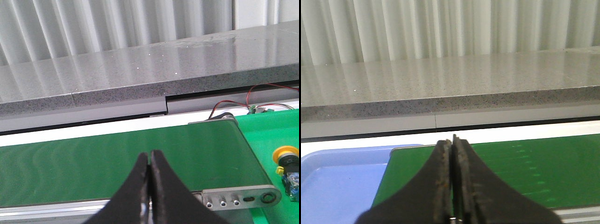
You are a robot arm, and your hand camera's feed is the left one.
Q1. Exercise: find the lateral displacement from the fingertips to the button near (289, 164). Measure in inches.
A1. For the button near (289, 164): 7.8 inches to the right.

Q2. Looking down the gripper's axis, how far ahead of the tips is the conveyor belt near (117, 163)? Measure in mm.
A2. Estimated 180 millimeters.

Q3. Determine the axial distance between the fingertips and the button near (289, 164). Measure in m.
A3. 0.186 meters from the fingertips.

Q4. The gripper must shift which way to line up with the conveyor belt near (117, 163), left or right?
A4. Hmm, left.

